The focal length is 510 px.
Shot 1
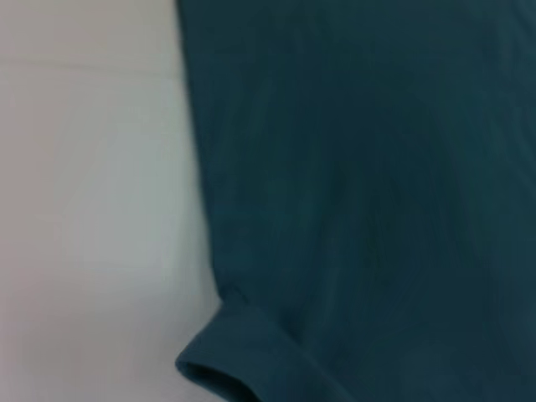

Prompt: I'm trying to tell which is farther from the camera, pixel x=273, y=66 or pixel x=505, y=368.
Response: pixel x=273, y=66

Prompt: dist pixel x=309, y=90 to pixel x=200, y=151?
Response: about 4.1 inches

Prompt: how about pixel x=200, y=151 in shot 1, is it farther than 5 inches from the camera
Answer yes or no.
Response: yes

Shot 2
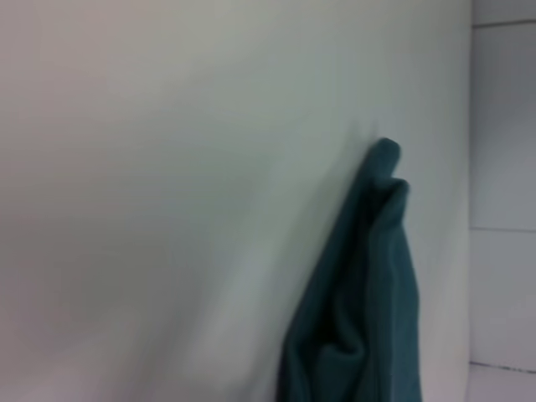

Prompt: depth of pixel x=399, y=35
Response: about 15.3 inches

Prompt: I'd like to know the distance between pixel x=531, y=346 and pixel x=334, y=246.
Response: about 41.5 inches

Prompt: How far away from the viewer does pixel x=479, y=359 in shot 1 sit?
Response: about 12.3 inches

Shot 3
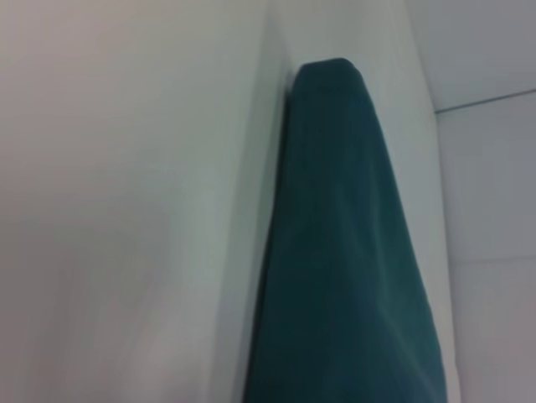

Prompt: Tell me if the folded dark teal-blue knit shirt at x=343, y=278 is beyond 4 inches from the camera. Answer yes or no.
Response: yes

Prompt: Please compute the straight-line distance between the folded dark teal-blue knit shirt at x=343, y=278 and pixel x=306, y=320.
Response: about 1.0 inches

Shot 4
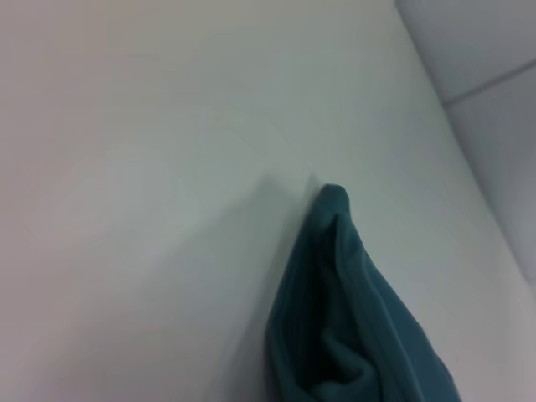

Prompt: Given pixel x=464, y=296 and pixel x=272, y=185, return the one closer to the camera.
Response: pixel x=272, y=185

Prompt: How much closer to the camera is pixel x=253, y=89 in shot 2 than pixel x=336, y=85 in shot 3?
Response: 4.1 inches

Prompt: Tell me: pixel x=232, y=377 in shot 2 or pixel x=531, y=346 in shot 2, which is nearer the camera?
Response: pixel x=232, y=377 in shot 2

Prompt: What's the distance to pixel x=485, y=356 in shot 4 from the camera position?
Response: about 20.3 inches

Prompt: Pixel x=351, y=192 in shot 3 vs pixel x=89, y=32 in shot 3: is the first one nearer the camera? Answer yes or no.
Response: no

